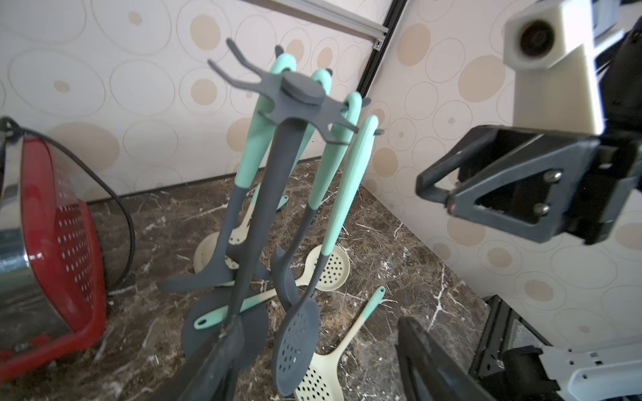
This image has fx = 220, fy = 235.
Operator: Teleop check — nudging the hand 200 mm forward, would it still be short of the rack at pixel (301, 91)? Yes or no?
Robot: No.
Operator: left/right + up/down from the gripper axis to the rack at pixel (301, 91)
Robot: 9 mm left, then 82 mm up.
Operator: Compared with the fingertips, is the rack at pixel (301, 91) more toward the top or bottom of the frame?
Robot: Top.
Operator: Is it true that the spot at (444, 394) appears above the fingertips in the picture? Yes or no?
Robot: No.
